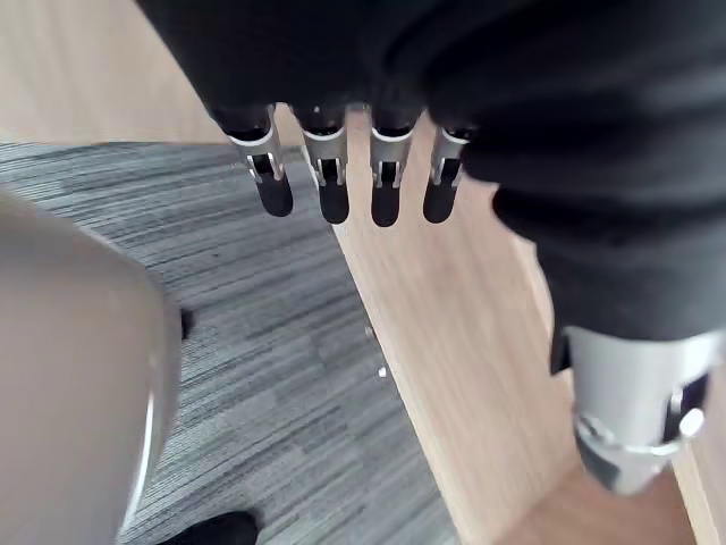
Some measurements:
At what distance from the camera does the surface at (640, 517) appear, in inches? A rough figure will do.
about 21 inches
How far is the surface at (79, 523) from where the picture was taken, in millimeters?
about 102 millimeters
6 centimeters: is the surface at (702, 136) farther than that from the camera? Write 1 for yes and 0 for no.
0
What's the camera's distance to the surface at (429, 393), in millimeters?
about 603 millimeters
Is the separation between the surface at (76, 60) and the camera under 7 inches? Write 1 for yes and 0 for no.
0
